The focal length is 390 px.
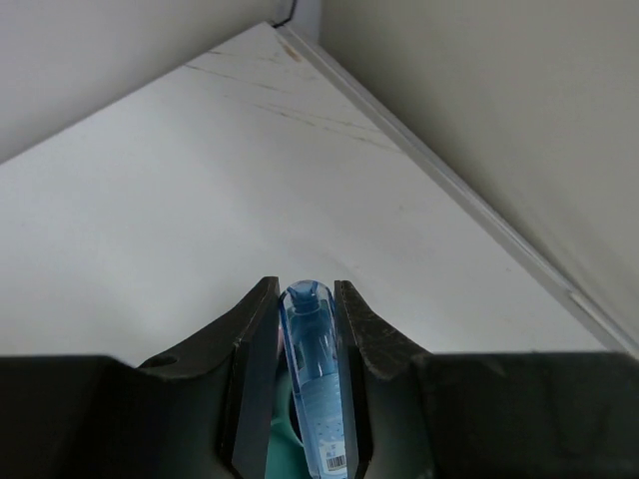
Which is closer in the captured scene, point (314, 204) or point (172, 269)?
point (172, 269)

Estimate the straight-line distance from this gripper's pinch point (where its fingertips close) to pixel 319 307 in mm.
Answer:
9

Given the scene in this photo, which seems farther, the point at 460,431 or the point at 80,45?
the point at 80,45

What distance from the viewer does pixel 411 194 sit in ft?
1.53

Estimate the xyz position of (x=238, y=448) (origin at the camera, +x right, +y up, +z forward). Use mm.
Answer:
(-16, -40, 76)

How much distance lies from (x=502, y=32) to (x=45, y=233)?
46.9 cm

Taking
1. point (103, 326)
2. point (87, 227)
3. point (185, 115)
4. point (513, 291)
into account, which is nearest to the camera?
point (103, 326)

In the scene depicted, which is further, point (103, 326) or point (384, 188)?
point (384, 188)

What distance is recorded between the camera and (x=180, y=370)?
6.5 centimetres

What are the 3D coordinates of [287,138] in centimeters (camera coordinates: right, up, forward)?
(-4.0, 12.3, 44.9)

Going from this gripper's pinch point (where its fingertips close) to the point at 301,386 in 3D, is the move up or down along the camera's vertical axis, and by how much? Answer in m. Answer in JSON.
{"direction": "down", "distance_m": 0.038}

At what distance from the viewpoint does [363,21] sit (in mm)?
513

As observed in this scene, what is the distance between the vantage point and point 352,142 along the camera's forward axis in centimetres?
47.1

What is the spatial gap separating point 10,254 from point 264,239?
22.2 cm

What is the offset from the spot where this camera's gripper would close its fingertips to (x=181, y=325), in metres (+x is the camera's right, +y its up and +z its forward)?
(-0.122, -0.057, 0.203)

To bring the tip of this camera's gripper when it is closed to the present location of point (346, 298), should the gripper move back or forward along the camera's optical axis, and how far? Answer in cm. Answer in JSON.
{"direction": "back", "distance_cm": 3.3}

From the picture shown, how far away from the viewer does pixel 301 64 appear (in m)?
0.49

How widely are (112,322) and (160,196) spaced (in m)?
0.13

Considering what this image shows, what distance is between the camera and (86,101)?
39.8 cm

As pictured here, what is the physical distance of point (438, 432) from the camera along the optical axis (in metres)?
0.03

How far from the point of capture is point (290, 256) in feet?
1.32

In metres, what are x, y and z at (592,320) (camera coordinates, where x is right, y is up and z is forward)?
(0.334, -0.093, 0.477)

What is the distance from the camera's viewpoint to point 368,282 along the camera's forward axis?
0.41 metres

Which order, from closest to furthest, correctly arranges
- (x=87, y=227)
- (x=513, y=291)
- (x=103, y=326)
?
1. (x=103, y=326)
2. (x=87, y=227)
3. (x=513, y=291)

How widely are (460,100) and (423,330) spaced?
275 millimetres

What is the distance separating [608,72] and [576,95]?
0.03 meters

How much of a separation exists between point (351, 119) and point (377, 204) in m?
0.12
